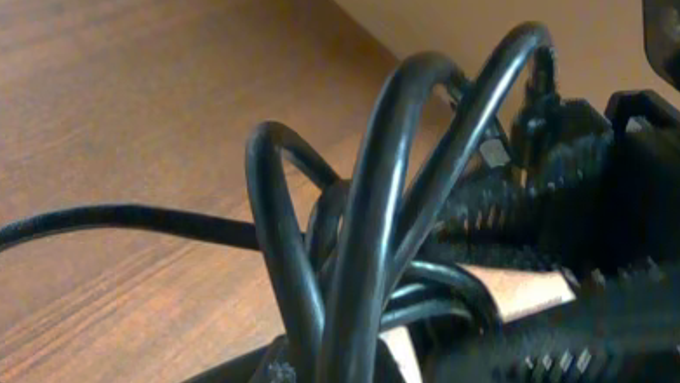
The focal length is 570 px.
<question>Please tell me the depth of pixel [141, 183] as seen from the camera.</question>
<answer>605 mm</answer>
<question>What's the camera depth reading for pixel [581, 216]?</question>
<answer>189 mm</answer>
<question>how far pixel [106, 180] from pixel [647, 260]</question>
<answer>536 mm</answer>
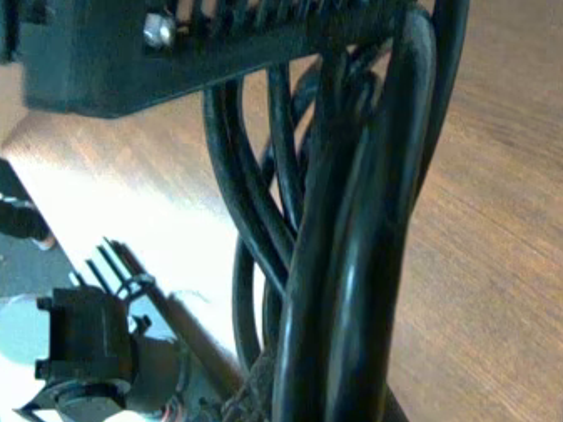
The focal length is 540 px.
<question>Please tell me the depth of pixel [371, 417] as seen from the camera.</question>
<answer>67 mm</answer>
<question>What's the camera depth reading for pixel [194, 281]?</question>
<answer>570 mm</answer>
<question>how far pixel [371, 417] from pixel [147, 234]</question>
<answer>587 mm</answer>
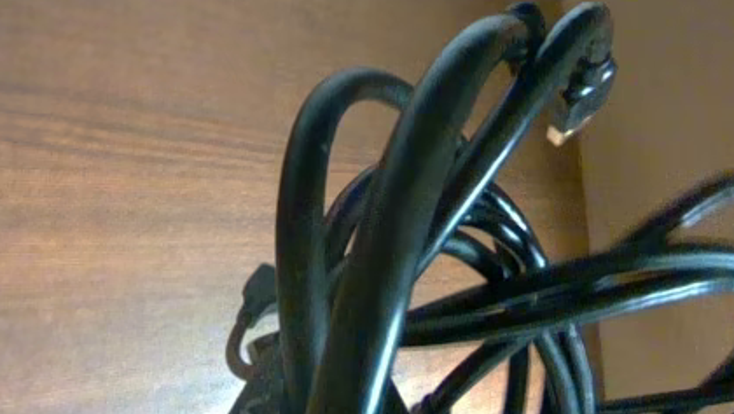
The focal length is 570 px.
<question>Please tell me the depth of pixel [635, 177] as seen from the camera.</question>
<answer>909 mm</answer>
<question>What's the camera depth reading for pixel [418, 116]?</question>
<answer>79 mm</answer>
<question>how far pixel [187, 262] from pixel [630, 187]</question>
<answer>726 mm</answer>
